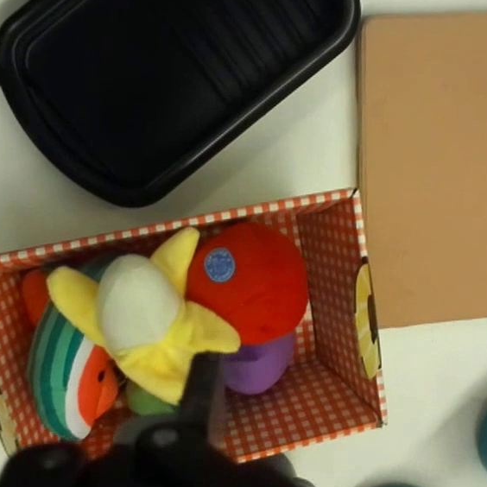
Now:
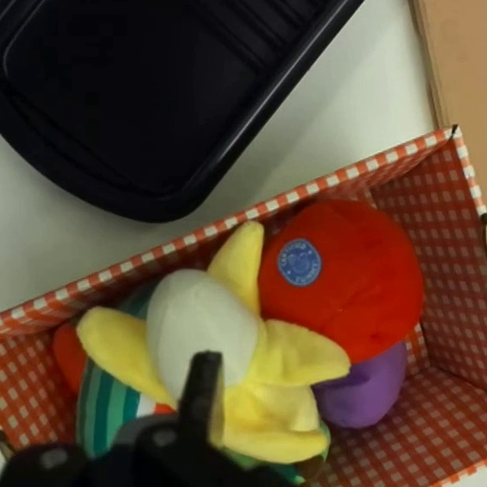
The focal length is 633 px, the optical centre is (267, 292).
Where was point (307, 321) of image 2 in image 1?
[216, 308]
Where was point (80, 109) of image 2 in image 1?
[81, 104]
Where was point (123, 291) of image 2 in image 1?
[85, 255]
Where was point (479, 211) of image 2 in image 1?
[362, 253]
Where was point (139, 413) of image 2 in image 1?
[80, 351]
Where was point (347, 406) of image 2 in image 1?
[239, 376]
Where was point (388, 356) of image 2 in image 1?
[275, 344]
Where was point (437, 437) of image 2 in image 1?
[302, 411]
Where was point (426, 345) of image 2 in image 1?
[315, 343]
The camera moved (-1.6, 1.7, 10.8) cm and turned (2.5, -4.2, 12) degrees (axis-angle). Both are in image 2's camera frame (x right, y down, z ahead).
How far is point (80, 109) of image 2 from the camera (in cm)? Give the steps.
Match in image 1: (81, 104)
Lens distortion: small
Without the rotation = (81, 104) rotated by (-2.5, 4.2, -12) degrees = (101, 173)
Parallax in y = 173 - 109 = 64 px
Pixels from centre = 173 - 292 = -119 px
Depth = (focal length × move down - pixels from centre × move ahead) / parallax = (633 × 1.7 - (-119) × 10.8) / 64 = (1076.1 - (-1285.2)) / 64 = 2361.3 / 64 = 36.9 cm
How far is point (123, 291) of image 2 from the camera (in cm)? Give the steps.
Match in image 1: (85, 255)
Lens distortion: small
Without the rotation = (85, 255) rotated by (-2.5, 4.2, -12) degrees = (133, 316)
Parallax in y = 316 - 291 = 25 px
Pixels from centre = 316 - 292 = 24 px
Depth = (focal length × move down - pixels from centre × move ahead) / parallax = (633 × 1.7 - 24 × 10.8) / 25 = (1076.1 - 259.2) / 25 = 816.9 / 25 = 32.7 cm
